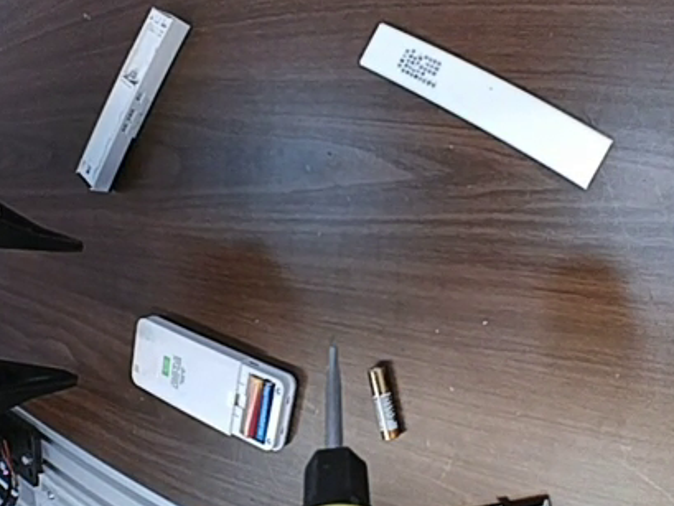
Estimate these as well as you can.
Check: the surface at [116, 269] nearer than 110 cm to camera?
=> Yep
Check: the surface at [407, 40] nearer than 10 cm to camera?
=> Nope
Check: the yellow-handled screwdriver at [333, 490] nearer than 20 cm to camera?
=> Yep
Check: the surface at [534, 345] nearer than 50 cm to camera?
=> Yep
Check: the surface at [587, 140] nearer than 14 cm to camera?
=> Nope
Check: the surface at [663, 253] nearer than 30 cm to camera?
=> Yep
